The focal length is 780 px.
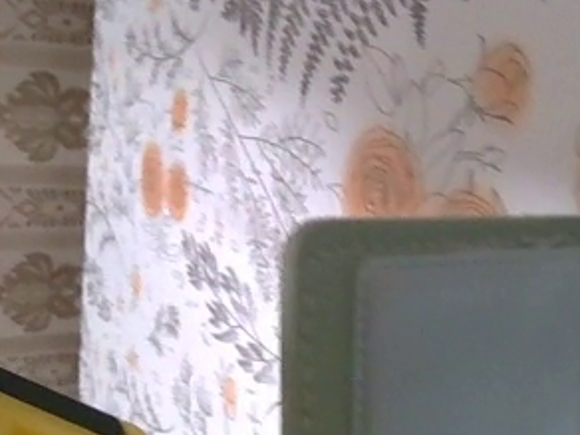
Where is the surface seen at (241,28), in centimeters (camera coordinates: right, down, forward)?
(-1.9, -7.4, 30.8)

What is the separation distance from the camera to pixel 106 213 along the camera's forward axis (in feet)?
1.650

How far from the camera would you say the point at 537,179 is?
0.168m

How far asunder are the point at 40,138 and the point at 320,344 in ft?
1.774

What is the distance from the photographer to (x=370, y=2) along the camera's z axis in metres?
0.226

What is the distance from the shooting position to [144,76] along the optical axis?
0.424 m

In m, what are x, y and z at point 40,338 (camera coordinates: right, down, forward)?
(-0.202, 0.098, 0.636)

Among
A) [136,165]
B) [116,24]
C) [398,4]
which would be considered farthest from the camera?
[116,24]

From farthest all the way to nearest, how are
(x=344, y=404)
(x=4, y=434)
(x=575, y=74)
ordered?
(x=575, y=74) > (x=4, y=434) > (x=344, y=404)

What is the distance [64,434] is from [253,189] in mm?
184

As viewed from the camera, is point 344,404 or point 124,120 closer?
point 344,404

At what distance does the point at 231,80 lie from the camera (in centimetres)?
31.8

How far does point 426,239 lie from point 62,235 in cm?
55.9

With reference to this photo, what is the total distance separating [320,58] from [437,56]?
0.204 ft

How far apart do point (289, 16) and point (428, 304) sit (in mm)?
193

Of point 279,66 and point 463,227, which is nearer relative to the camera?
point 463,227

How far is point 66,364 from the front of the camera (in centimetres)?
65.0

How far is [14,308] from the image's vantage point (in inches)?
24.40

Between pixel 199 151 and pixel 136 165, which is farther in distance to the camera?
pixel 136 165

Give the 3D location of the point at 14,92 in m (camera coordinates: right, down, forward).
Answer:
(-0.200, -0.091, 0.574)

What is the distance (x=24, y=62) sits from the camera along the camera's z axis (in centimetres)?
57.1

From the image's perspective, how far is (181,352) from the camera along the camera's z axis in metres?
0.383

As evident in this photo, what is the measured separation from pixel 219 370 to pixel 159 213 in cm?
10.4
